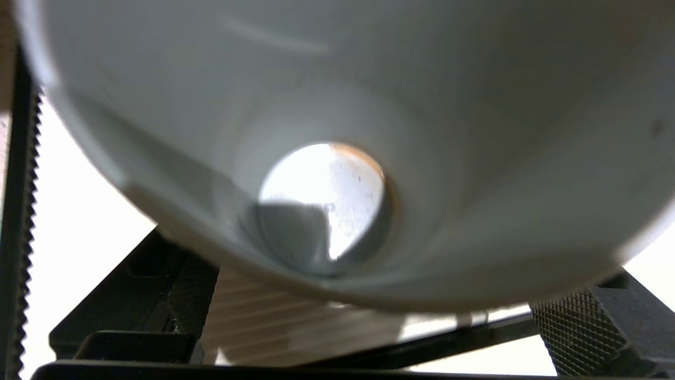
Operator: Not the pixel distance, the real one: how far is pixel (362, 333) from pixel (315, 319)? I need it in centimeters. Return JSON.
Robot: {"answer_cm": 2.3}
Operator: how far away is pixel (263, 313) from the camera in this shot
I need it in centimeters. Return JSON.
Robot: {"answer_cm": 15.8}
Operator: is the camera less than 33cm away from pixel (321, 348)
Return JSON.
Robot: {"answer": true}
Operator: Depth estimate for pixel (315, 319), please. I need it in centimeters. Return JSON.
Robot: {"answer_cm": 15.8}
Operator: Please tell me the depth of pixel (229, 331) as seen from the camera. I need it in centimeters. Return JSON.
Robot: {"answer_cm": 15.4}
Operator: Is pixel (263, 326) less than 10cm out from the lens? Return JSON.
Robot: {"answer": false}
